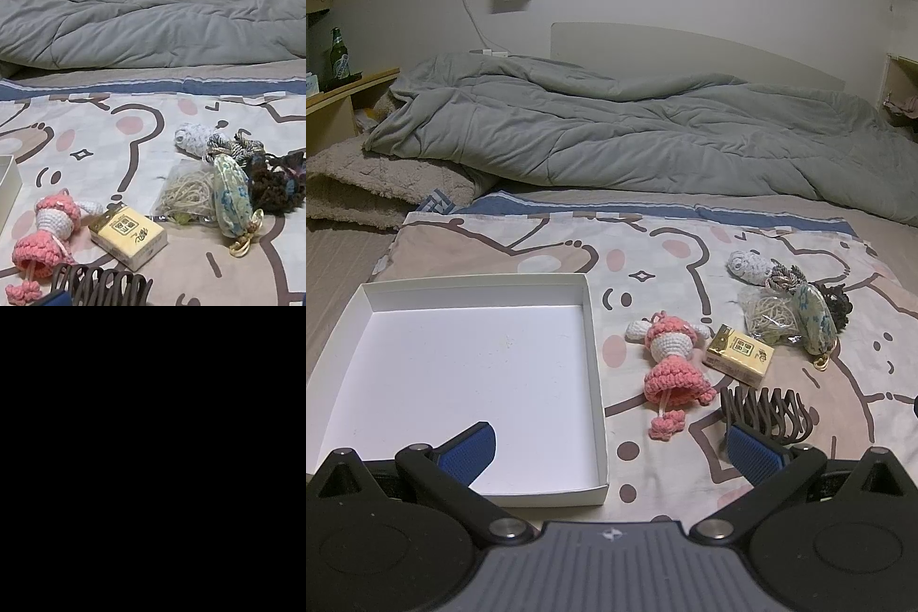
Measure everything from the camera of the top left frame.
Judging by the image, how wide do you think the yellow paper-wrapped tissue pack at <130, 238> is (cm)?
I'd put it at 7.2cm.
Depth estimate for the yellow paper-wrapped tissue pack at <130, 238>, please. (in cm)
Looks like 36.9cm.
